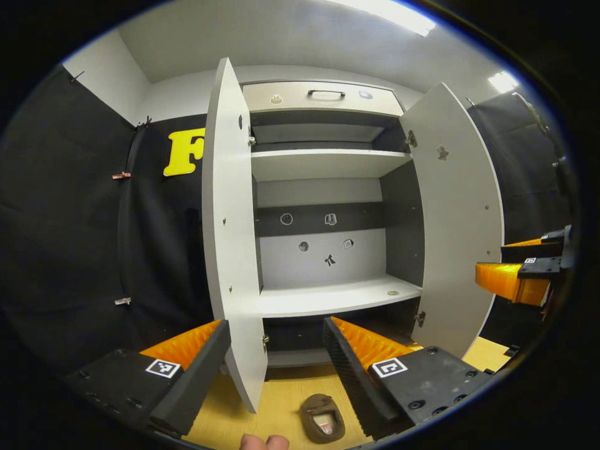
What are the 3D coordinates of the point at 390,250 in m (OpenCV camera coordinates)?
(0.360, 0.110, 0.724)

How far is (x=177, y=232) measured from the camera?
0.844 m

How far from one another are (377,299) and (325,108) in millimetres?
671

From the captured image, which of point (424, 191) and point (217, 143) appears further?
point (424, 191)

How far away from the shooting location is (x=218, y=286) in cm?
20.4

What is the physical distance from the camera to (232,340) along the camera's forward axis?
0.688ft

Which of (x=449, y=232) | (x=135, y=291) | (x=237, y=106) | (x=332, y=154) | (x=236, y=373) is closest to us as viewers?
(x=236, y=373)

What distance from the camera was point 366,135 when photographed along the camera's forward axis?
0.734 meters

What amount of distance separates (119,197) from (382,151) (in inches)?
46.91

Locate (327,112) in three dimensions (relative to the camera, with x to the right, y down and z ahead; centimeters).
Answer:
(10.1, -42.2, 56.0)

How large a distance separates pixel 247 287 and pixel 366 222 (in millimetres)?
592

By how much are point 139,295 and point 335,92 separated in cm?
134.5

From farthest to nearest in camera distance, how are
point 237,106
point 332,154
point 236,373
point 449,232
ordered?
point 332,154, point 449,232, point 237,106, point 236,373

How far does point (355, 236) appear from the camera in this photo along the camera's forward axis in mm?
773

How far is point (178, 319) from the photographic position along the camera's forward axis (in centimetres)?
78.2

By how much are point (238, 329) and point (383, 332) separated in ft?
1.826

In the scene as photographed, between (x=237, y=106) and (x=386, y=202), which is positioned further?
(x=386, y=202)

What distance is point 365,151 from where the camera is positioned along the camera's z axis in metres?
0.543

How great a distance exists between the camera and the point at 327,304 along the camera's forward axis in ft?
1.620

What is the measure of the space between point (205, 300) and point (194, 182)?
2.261 feet

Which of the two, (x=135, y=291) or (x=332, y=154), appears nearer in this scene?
(x=332, y=154)

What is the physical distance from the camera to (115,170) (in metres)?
0.659

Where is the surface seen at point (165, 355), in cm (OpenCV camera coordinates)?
(-7.1, 8.3, 6.8)
